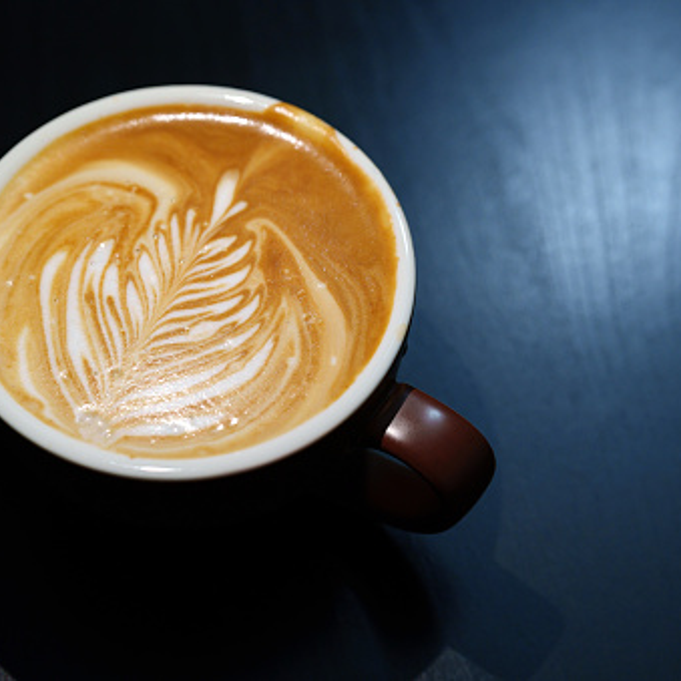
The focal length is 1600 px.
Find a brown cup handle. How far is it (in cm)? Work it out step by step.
Pixel: (424, 463)
Edge pixels: (408, 386), (438, 531)
Apparent span = √((438 − 408)² + (531 − 386)²) = 148 px
Real span ≈ 3.1 cm
Depth = focal length × real span ÷ apparent span = 1600 × 3.1 ÷ 148 = 33.5 cm
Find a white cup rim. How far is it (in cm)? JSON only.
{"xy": [141, 463], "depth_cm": 32.6}
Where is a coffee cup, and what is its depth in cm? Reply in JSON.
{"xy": [205, 300], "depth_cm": 35.9}
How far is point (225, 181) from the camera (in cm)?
37.8
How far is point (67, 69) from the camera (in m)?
0.452
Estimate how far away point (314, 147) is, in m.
0.382
